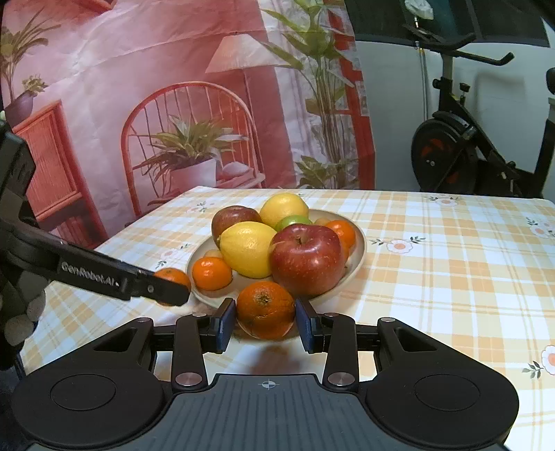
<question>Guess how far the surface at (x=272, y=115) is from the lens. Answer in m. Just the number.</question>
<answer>0.758</answer>
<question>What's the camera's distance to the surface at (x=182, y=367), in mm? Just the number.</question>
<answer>63</answer>
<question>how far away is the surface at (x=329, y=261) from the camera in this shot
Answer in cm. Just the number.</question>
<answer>18.7</answer>
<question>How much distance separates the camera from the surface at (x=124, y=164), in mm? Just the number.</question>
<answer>634</answer>
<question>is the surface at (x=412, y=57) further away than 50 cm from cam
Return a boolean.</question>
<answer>true</answer>
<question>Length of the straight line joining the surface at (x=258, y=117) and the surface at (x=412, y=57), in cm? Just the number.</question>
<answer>121.1</answer>
